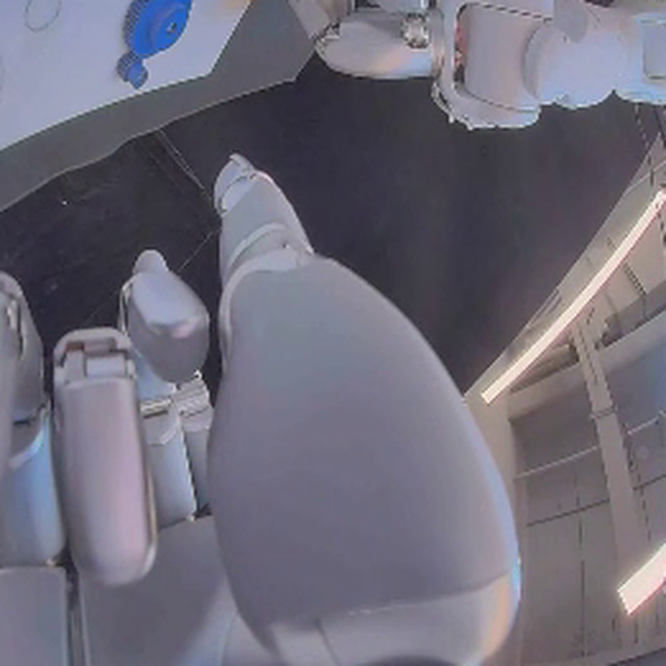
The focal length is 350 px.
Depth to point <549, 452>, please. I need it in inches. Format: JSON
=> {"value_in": 106.4}
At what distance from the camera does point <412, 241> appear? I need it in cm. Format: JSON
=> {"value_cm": 108.5}
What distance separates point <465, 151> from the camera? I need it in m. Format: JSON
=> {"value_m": 0.987}
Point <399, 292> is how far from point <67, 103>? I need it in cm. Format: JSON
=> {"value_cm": 104.2}
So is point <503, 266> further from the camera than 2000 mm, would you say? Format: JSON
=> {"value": false}
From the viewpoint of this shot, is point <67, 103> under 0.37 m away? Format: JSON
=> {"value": true}
